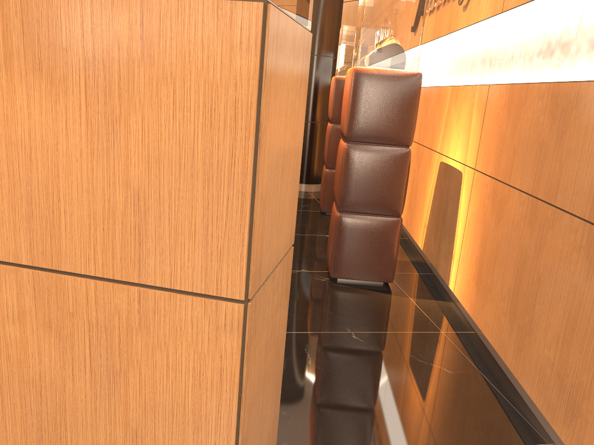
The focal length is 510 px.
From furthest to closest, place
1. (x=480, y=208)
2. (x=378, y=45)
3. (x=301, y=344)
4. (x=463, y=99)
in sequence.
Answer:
(x=463, y=99)
(x=378, y=45)
(x=480, y=208)
(x=301, y=344)

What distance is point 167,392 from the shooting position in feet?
3.34

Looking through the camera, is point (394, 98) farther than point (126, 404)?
Yes

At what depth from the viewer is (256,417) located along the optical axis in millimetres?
1134

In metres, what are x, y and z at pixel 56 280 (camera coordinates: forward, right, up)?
(1.01, -0.47, -0.11)

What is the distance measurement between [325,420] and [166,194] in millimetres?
1540

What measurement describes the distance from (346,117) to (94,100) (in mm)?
2664

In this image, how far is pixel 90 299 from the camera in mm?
1003

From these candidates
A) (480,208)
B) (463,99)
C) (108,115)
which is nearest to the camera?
(108,115)

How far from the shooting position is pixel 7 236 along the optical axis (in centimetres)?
101

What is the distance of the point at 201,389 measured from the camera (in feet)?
3.28

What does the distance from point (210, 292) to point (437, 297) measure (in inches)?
115

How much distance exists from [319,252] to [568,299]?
2.51 meters

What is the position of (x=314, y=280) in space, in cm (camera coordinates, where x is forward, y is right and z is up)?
(372, 12, -42)

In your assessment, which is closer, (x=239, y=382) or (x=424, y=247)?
(x=239, y=382)

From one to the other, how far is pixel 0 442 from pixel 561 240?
6.66 feet

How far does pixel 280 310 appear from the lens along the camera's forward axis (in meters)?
1.25

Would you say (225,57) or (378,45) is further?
(378,45)

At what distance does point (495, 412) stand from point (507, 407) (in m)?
0.09

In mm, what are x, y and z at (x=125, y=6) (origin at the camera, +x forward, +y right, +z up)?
(857, -287, 360)

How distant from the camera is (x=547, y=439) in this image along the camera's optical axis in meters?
2.14

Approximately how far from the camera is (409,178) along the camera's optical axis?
504 cm

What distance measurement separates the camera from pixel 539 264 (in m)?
2.27
